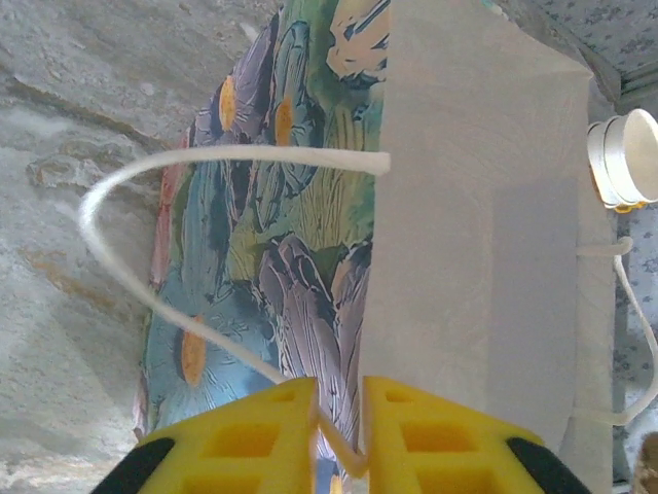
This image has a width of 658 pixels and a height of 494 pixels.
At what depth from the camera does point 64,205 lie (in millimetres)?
290

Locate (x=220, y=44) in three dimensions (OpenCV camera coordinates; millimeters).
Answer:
(-102, -181, 358)

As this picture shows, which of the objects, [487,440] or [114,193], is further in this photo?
[114,193]

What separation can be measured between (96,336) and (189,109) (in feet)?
0.640

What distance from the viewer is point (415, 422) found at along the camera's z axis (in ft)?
0.229

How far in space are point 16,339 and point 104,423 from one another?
0.085 meters

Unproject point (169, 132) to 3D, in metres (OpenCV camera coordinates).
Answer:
(-0.136, -0.095, 0.331)

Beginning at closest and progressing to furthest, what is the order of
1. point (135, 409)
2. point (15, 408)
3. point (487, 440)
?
point (487, 440) → point (15, 408) → point (135, 409)

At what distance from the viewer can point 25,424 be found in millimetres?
271

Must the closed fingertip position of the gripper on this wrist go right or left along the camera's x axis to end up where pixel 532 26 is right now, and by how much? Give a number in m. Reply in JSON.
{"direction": "right", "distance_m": 0.303}

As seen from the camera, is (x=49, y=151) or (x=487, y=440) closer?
(x=487, y=440)

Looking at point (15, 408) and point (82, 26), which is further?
point (82, 26)

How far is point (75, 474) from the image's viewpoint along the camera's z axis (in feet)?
0.929

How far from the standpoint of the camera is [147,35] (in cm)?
32.7

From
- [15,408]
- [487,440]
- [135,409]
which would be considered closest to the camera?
[487,440]

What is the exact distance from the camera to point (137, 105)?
12.60 inches

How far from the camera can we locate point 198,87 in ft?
1.135

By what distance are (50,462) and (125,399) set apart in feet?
0.189

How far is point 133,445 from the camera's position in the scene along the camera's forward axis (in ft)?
0.991

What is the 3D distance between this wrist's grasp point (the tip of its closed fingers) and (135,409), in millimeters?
275

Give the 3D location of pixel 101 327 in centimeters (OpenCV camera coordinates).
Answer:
(-17.3, 5.9, 29.7)

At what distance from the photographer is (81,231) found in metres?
0.295

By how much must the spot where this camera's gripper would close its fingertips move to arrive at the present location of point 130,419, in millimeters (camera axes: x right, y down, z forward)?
(-156, 95, 210)

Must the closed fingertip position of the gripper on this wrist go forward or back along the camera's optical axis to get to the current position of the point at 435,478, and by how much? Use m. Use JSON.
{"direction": "back", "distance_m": 0.036}

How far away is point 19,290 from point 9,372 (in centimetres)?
5.4

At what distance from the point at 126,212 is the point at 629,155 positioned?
44.0cm

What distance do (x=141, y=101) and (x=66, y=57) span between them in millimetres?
57
